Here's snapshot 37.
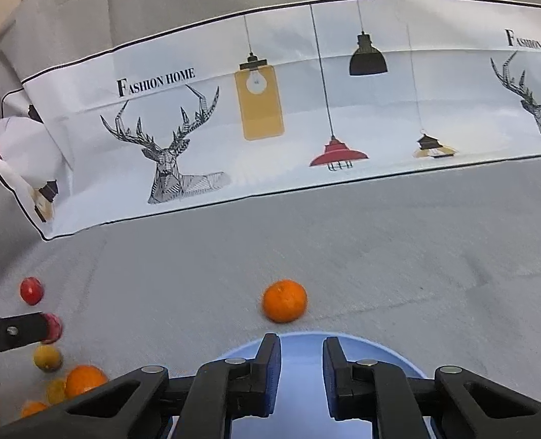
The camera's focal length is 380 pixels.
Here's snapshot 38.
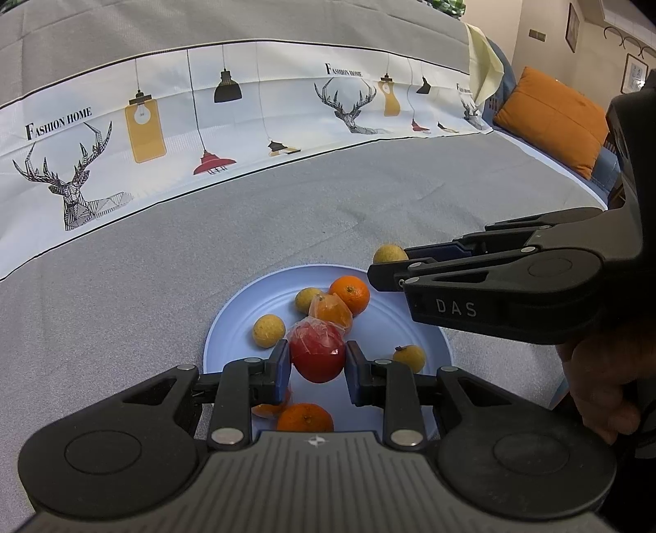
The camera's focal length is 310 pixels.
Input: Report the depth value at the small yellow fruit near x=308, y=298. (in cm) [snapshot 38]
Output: Maybe 27.1 centimeters.
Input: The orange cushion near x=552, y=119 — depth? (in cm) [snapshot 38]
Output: The depth is 91.0 centimeters.
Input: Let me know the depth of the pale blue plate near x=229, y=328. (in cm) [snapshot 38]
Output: Approximately 24.9 centimeters.
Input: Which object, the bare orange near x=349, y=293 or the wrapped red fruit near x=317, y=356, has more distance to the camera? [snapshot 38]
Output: The bare orange sits farther back.
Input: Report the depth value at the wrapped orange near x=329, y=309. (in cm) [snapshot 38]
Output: About 24.6 centimeters.
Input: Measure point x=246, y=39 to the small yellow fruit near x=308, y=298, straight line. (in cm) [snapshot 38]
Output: approx 52.8 centimeters
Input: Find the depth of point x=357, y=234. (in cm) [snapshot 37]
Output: Roughly 38.8 centimeters from the viewpoint.
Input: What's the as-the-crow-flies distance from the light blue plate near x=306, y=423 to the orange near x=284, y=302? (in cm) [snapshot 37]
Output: About 10.5 centimeters, straight-line.
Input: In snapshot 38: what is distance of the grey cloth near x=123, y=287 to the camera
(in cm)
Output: Somewhere near 28.3 centimeters.
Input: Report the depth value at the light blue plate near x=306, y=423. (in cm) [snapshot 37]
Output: 23.1 centimeters, roughly.
